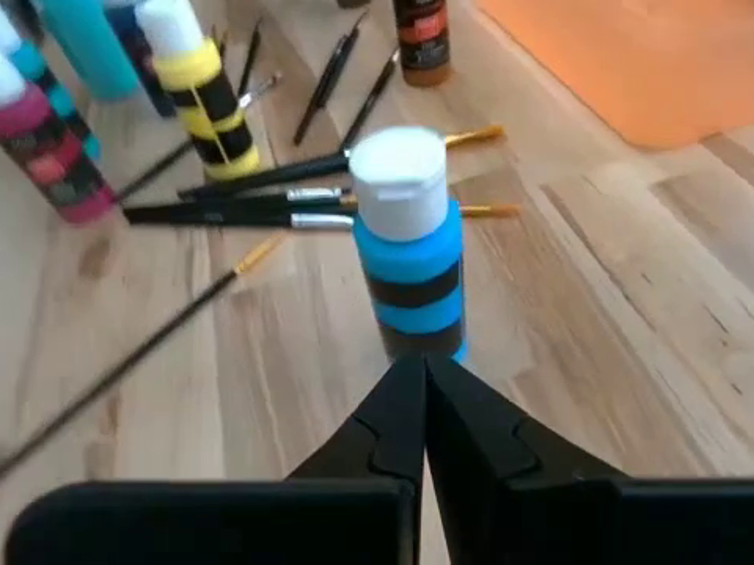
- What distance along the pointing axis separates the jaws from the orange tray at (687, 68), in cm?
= 14.7
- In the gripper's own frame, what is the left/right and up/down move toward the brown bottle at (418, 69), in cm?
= right by 1.3, up by 6.9
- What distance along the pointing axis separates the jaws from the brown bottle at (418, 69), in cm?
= 26.8
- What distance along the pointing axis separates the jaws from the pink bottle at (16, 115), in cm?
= 17.1
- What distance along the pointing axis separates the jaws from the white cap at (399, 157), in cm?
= 4.3
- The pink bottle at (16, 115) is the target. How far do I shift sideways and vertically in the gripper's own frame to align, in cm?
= left by 19.5, up by 4.5
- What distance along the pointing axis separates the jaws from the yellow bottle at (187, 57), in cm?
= 18.1
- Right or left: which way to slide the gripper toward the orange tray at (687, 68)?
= right
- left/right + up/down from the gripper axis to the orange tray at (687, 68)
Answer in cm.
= right by 12.4, up by 6.6
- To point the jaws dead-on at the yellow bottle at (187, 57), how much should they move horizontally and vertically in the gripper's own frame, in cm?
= left by 10.8, up by 7.2
